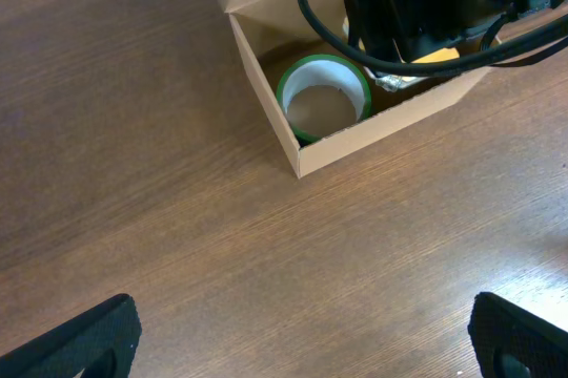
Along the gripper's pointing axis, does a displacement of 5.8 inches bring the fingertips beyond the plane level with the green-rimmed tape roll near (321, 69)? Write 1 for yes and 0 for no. 0
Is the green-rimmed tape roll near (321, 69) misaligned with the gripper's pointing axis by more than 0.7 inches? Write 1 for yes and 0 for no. 1
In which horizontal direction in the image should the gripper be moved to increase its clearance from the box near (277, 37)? right
